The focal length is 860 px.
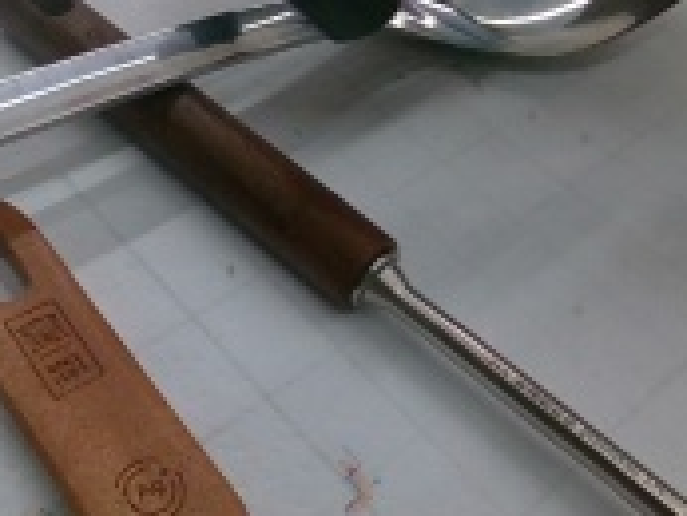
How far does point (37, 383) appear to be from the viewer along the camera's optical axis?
5.84 inches

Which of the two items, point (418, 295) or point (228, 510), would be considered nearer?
point (228, 510)

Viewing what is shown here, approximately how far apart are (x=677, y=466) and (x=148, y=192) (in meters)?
0.12

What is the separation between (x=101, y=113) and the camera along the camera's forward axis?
0.21 metres

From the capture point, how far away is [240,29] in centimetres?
20.4

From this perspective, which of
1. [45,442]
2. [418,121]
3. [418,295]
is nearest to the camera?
[45,442]

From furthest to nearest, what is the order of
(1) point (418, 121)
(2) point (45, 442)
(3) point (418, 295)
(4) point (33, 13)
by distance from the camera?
(1) point (418, 121), (4) point (33, 13), (3) point (418, 295), (2) point (45, 442)

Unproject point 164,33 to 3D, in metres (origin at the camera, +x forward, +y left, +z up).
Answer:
(0.196, 0.041, 0.051)

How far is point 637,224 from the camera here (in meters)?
0.22

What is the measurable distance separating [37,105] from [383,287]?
0.270 feet

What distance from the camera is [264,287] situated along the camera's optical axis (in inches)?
7.24

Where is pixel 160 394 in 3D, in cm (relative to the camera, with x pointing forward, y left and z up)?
(15.2, 3.3, -2.5)

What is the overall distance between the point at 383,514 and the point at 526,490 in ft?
0.09

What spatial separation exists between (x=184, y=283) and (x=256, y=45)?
63mm

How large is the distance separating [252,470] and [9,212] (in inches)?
2.90

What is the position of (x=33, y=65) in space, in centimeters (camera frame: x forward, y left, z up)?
(21.4, 7.9, 4.9)

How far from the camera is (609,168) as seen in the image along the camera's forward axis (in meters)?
0.23

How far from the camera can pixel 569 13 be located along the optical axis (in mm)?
249

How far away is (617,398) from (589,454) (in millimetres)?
23

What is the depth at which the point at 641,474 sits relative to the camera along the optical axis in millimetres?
163

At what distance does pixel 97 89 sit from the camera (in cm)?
18.5

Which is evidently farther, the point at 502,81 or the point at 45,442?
the point at 502,81
